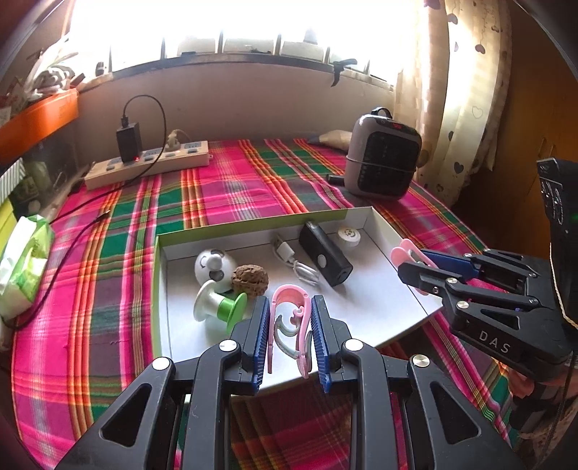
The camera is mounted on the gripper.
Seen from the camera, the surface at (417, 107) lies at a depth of 421 mm.
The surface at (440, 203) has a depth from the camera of 392 mm.
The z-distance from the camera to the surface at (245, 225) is 206 mm.
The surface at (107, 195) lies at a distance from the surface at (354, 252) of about 386 mm.
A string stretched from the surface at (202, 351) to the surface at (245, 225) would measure 119 mm.
